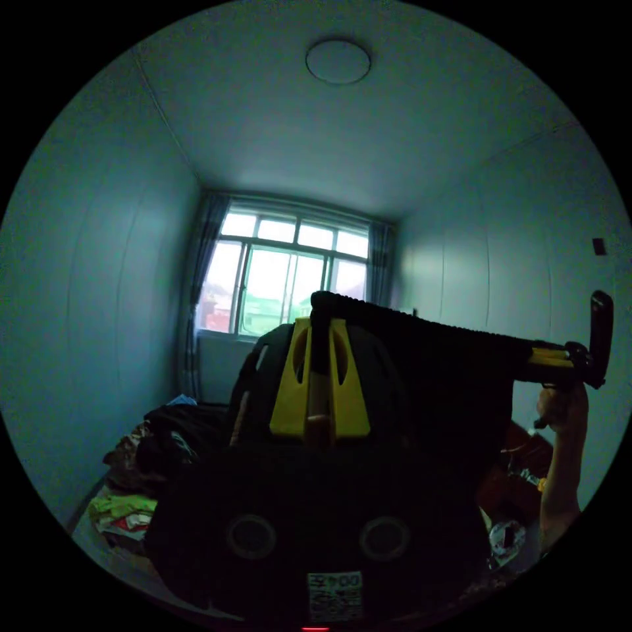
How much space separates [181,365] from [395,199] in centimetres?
455.8

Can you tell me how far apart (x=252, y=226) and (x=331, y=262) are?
1580mm

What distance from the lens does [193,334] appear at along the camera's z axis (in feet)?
8.740

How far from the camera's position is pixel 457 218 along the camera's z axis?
177.6 cm

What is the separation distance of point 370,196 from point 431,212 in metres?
1.013

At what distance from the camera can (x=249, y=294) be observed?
3068mm

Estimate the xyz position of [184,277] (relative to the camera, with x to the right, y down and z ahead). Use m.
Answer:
(-2.258, -0.748, 2.595)

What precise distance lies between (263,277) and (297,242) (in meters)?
0.883

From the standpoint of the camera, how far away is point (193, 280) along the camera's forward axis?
262.0cm

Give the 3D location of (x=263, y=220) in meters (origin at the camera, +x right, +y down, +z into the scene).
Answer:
(-0.989, -1.808, 2.957)

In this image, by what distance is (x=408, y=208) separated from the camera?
8.613ft

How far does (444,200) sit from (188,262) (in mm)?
4092

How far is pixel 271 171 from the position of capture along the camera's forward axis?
2.170m

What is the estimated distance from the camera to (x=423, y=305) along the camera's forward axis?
8.128ft

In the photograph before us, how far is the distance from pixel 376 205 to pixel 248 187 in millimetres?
2224

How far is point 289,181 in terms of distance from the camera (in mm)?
2401

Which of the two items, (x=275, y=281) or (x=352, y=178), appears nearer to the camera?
(x=352, y=178)

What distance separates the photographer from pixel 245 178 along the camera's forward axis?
2309 millimetres

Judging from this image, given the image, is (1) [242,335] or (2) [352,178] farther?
(1) [242,335]

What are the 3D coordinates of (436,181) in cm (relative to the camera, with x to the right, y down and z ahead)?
(162.6, -192.6, 178.6)
